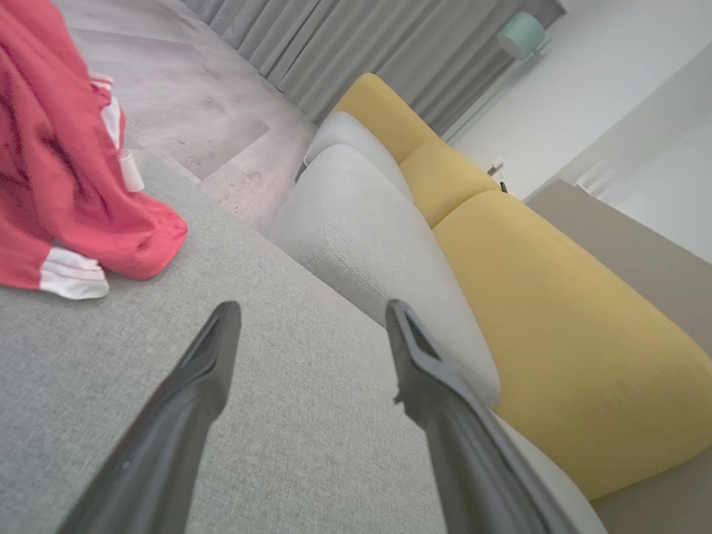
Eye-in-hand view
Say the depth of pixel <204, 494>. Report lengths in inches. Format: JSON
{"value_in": 6.1}
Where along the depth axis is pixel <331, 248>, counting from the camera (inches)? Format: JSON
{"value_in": 25.5}
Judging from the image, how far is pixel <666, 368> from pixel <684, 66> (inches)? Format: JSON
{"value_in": 64.2}
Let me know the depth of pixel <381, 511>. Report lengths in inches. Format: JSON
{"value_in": 9.0}
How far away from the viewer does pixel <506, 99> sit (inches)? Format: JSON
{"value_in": 115.0}
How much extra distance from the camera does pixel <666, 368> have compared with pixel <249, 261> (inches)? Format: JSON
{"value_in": 14.9}
